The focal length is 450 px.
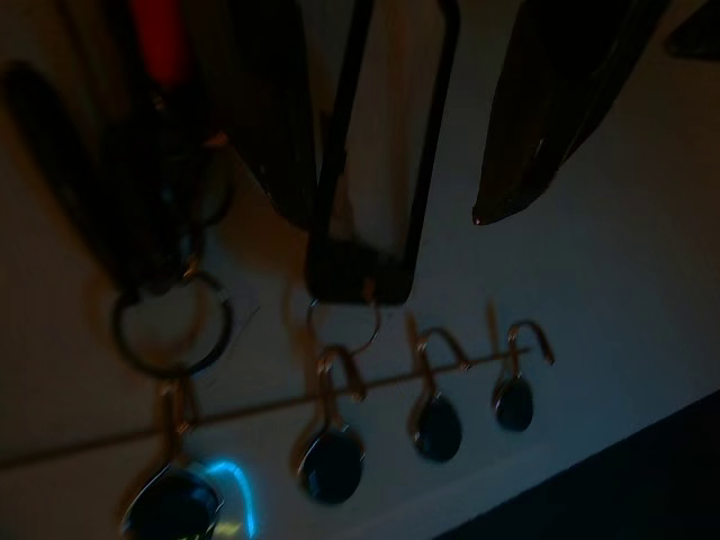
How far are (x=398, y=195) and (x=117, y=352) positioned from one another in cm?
10.0

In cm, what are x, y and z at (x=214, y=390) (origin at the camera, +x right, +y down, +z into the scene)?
(-3.9, 3.0, 11.7)

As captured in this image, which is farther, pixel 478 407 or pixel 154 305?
pixel 478 407

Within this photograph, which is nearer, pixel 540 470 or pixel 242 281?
pixel 242 281

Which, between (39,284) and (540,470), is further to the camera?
(540,470)

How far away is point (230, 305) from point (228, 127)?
2.21 inches

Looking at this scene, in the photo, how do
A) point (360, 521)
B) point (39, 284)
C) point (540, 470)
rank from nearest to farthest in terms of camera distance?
point (39, 284)
point (360, 521)
point (540, 470)

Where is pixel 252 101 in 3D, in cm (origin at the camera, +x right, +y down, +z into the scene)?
(-1.7, -2.7, 6.9)

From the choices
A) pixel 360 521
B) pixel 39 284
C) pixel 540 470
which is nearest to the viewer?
pixel 39 284

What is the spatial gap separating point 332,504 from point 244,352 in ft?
0.179

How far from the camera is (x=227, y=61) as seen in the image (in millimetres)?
66

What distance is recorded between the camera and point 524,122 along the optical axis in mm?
82

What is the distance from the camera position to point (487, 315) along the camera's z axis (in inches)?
7.11

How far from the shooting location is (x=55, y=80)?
97 mm

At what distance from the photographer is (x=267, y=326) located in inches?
4.98

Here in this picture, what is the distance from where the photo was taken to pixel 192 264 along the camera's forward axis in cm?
10.9

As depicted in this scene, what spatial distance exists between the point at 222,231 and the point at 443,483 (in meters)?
0.117

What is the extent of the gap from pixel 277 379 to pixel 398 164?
0.085 metres

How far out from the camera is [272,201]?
88mm

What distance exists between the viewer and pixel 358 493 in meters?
0.139

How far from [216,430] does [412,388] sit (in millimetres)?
68

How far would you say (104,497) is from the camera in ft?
0.332

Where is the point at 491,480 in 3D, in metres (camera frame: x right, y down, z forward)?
(0.051, 0.080, 0.174)
